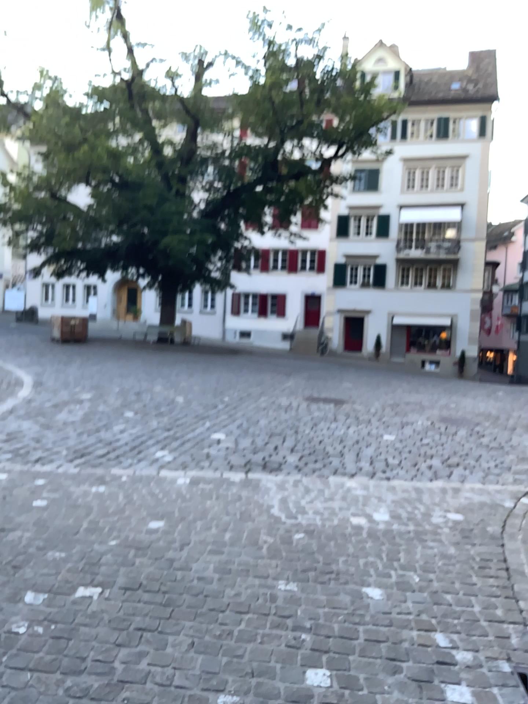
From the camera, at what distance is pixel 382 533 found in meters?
3.77

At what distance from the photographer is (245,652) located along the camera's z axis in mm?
2348

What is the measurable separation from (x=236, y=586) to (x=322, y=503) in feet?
4.85

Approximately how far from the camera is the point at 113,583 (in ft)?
9.35

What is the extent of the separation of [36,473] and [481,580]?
3.07 m

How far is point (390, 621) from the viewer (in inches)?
106

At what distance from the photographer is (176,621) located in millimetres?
2541

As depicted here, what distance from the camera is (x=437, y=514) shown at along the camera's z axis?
415 centimetres

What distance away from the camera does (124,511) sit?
382cm

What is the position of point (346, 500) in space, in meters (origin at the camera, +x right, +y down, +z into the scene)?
(0.62, 1.15, 4.38)

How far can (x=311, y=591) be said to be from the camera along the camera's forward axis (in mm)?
2924

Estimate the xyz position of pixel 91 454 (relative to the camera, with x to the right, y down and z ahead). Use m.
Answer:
(-1.42, 0.90, 4.89)

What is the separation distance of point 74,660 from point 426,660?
4.56ft

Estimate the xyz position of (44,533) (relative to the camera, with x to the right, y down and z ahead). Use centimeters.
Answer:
(-125, 108, 337)

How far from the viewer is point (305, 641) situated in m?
2.48
